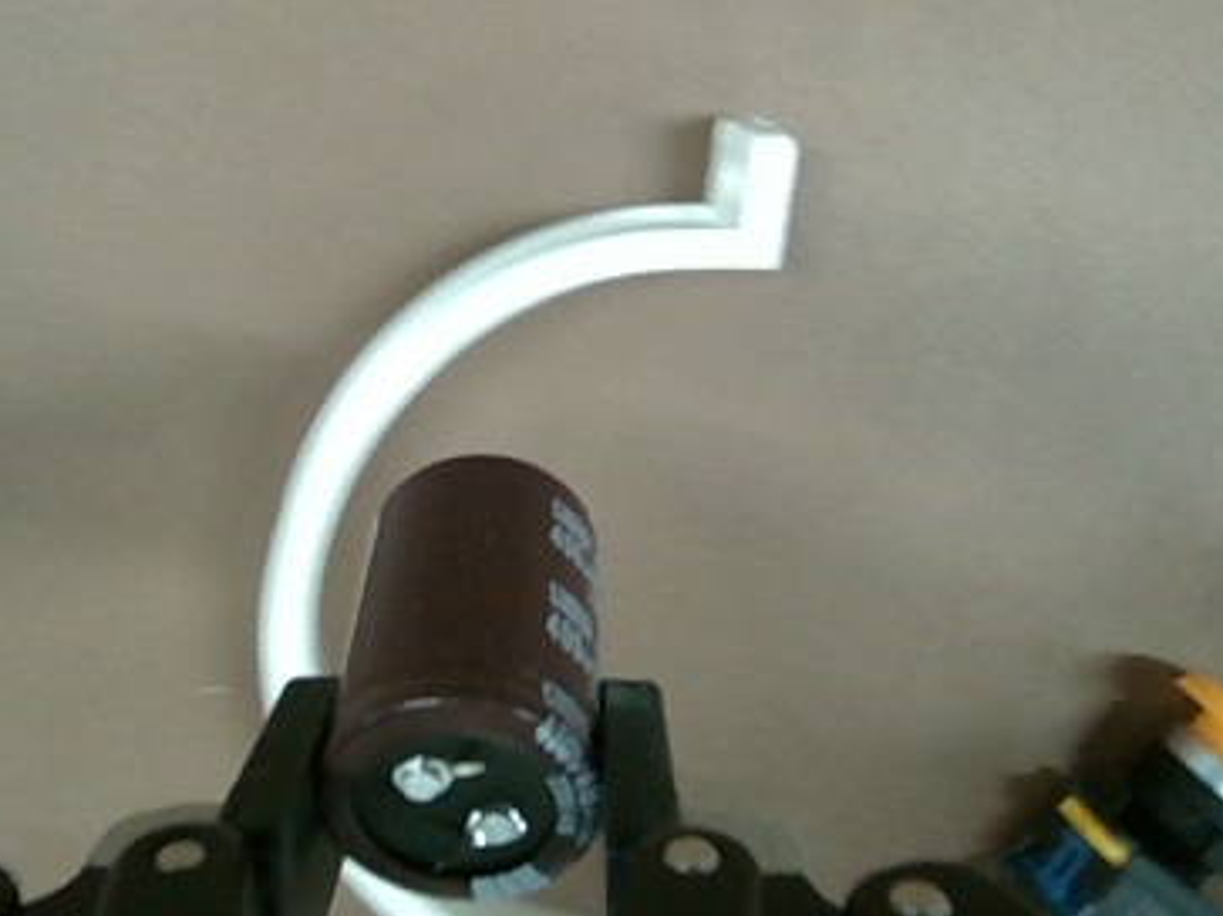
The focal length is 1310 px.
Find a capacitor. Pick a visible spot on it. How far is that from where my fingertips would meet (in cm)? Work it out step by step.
Where the fingertips would meet: pixel (467, 804), depth: about 16.4 cm
Capacitor: pixel (459, 776), depth: about 13.7 cm
Forward = object depth - fingertip depth = 13.7 - 16.4 = -2.7 cm
Right of the fingertips: about 0.1 cm
Down from the fingertips: about -1.3 cm
Distance = sqrt(forward^2 + right^2 + down^2) = sqrt((-2.7)^2 + 0.1^2 + (-1.3)^2) = 3.0 cm
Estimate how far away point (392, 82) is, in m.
0.253
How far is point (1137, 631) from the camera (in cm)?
29.4
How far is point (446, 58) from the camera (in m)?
0.254
